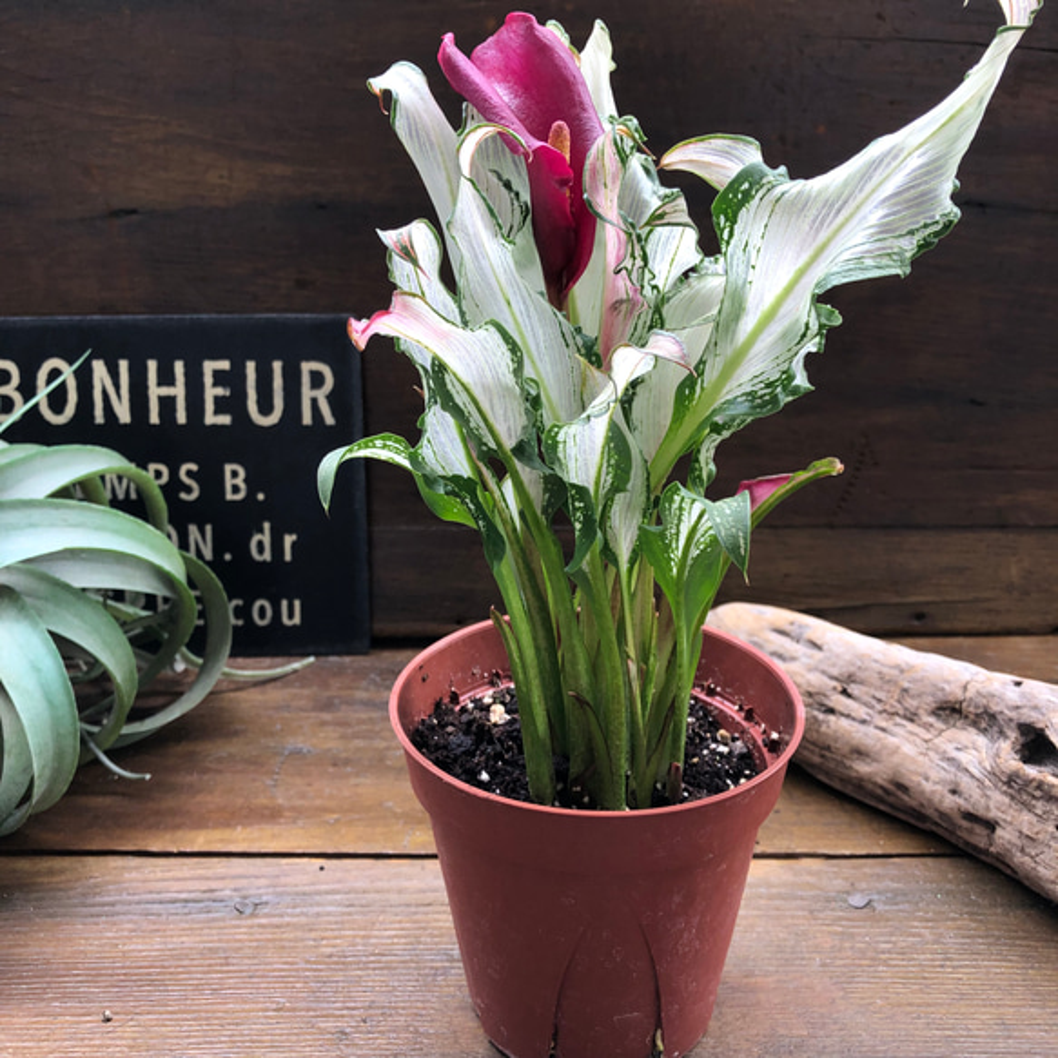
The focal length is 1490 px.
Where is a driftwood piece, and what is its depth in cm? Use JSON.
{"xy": [924, 737], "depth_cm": 58.6}
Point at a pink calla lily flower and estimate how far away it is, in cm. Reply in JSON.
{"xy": [543, 126], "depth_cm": 40.5}
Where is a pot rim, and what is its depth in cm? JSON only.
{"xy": [596, 813], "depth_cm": 42.3}
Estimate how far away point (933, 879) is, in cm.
56.5
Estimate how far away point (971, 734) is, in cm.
57.5
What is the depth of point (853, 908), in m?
0.550
